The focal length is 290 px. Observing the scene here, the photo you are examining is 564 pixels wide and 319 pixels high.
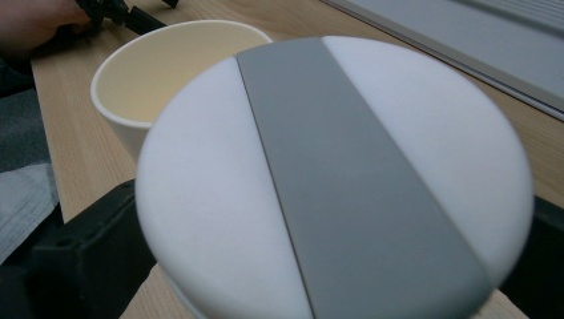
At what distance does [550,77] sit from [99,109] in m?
0.29

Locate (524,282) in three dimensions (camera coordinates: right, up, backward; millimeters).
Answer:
(57, -29, -67)

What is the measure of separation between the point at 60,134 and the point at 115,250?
23.9 centimetres

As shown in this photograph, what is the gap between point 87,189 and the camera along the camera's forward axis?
0.675ft

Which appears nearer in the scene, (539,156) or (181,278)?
(181,278)

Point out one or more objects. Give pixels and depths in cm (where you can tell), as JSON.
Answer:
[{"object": "lid", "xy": [333, 174]}, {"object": "empty mug", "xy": [165, 73], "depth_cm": 16.1}]

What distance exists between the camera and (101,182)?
0.21 m

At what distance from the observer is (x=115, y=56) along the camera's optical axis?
0.14 m

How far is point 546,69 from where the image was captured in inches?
8.70

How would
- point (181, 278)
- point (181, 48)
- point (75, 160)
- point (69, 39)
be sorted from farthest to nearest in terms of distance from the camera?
1. point (69, 39)
2. point (75, 160)
3. point (181, 48)
4. point (181, 278)

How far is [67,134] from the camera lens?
244 mm

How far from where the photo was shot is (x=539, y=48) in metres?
0.24

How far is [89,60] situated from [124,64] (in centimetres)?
23.1

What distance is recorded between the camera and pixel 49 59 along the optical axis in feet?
1.07

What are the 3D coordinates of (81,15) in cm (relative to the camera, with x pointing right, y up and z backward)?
(-21.4, 15.4, -30.7)

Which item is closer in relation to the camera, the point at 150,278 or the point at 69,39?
the point at 150,278

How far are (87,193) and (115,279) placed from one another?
0.558 ft

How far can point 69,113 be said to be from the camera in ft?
0.86
